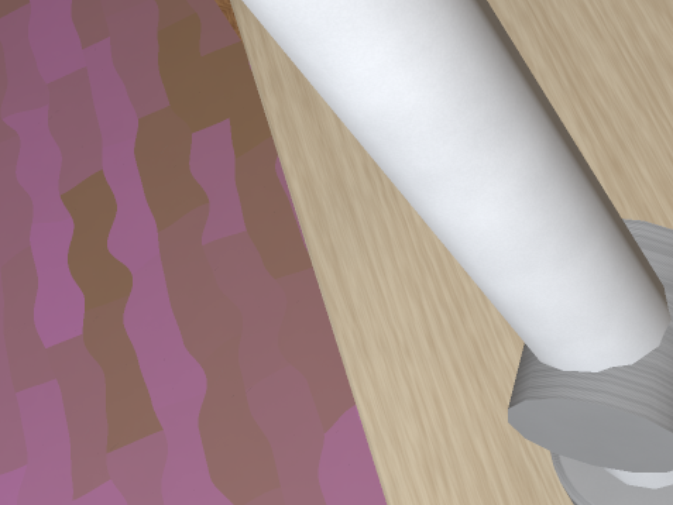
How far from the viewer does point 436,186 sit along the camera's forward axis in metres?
0.391

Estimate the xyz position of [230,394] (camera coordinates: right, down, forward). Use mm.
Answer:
(-117, 157, 1520)

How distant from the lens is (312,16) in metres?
0.331

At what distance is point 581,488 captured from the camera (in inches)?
22.99

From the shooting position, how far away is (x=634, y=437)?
19.45 inches

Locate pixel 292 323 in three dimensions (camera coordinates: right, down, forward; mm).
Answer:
(-49, 80, 1537)

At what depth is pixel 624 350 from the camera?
47.4cm

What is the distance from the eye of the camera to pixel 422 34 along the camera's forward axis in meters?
0.344

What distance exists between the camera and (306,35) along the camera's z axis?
0.338 m

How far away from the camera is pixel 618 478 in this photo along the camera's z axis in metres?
0.581

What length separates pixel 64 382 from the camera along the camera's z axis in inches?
63.20
